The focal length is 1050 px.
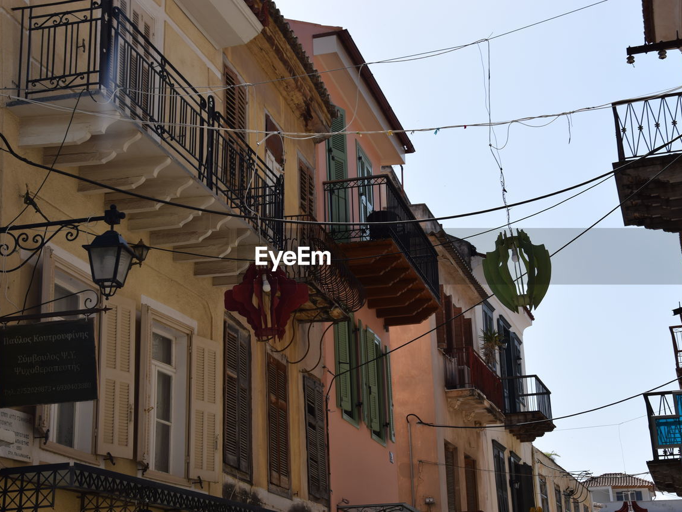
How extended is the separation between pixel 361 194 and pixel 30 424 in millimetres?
9718

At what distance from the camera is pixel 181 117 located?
10259 mm

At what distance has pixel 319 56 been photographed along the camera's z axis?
56.7 ft

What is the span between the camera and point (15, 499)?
7172 millimetres

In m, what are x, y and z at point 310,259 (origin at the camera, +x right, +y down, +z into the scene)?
(-0.40, 0.04, 13.79)

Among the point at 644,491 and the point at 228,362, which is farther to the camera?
the point at 644,491

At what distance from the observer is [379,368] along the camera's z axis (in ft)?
59.5

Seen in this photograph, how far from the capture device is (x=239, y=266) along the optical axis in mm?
11074

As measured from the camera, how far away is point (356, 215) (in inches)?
702

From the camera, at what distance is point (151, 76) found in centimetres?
1025

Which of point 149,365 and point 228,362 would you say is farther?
point 228,362

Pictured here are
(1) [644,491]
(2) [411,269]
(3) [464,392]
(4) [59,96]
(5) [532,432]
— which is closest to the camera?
(4) [59,96]

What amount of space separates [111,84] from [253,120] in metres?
5.28

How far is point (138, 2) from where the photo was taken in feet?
34.3

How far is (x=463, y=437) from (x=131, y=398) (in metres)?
14.9

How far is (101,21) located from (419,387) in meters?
14.3

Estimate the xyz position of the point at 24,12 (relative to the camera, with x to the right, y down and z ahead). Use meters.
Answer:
(-2.50, -1.93, 8.35)

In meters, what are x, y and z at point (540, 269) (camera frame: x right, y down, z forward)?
(1.77, 0.12, 9.36)

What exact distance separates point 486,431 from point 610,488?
37.5 meters

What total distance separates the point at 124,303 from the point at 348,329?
24.7ft

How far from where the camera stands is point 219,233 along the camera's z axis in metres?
10.8

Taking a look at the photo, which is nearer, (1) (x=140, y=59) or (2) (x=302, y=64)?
(1) (x=140, y=59)

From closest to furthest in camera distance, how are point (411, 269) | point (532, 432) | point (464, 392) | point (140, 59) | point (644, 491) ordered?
point (140, 59), point (411, 269), point (464, 392), point (532, 432), point (644, 491)
